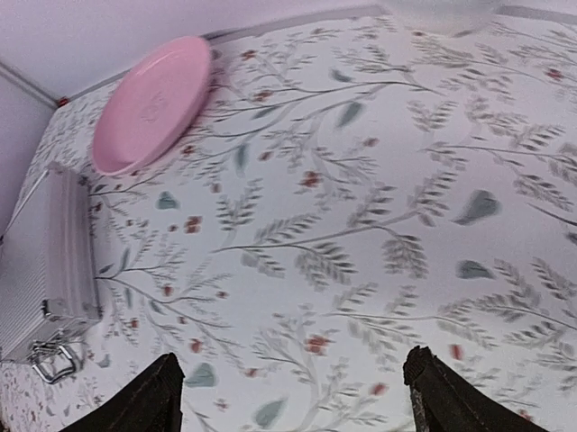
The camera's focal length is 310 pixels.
To be in line with the case at (49, 297), the fingertips should slide 227 mm to the left.
In the gripper frame, the vertical correction needed to align with the handle at (42, 348) is 158 mm down.
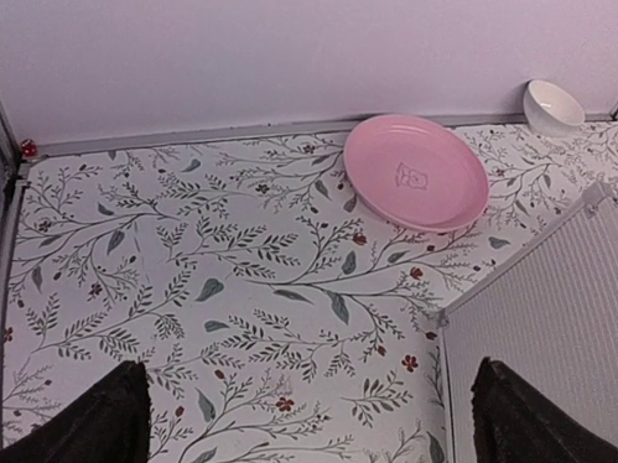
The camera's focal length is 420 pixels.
To be in line with the square silver aluminium case at (577, 313), the fingertips should slide 167 mm to the right.
